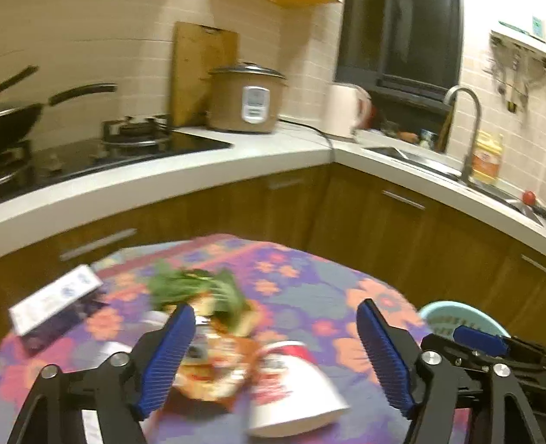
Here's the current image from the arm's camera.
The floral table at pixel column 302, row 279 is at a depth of thirty-eight centimetres.
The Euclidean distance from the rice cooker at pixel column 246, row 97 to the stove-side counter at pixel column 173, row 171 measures forty-eight centimetres.
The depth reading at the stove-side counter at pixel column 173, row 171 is forty-four centimetres.
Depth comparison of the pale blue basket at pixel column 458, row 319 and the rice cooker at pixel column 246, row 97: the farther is the rice cooker.
